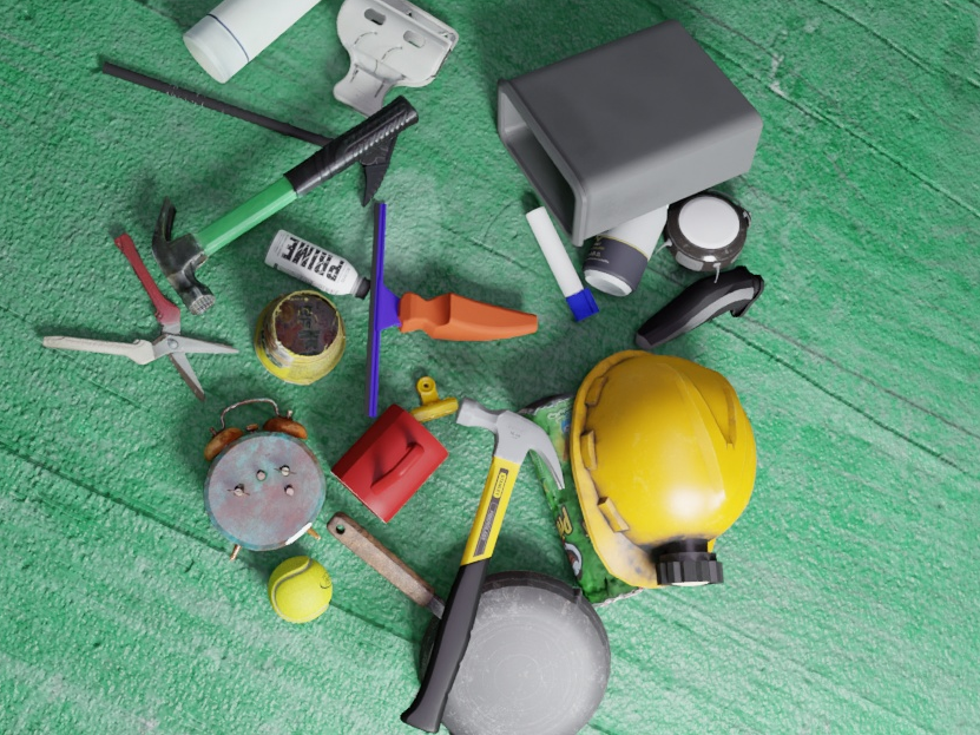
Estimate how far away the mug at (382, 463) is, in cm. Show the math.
Opposite edges: (424, 426), (358, 499)
Actual span across the line of sight ≈ 10.1 cm
Span in the image = sqrt((424 - 358)^2 + (499 - 426)^2) = 98 px
Focal length ≈ 1080 px
Depth = focal length * actual span / span in the image = 1080 * 10.1 / 98 = 111.3 cm
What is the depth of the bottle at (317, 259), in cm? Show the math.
Opposite edges: (270, 244), (368, 291)
Actual span across the line of sight ≈ 11.7 cm
Span in the image = sqrt((368 - 270)^2 + (291 - 244)^2) = 109 px
Depth = focal length * actual span / span in the image = 1080 * 11.7 / 109 = 115.9 cm
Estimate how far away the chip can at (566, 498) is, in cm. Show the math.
Opposite edges: (540, 399), (611, 602)
Actual span across the line of sight ≈ 23.0 cm
Span in the image = sqrt((611 - 540)^2 + (602 - 399)^2) = 215 px
Depth = focal length * actual span / span in the image = 1080 * 23.0 / 215 = 115.5 cm
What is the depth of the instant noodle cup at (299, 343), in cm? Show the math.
Opposite edges: (301, 290), (301, 385)
Actual span across the line of sight ≈ 9.9 cm
Span in the image = 385 - 290 = 95 px
Depth = focal length * actual span / span in the image = 1080 * 9.9 / 95 = 112.5 cm
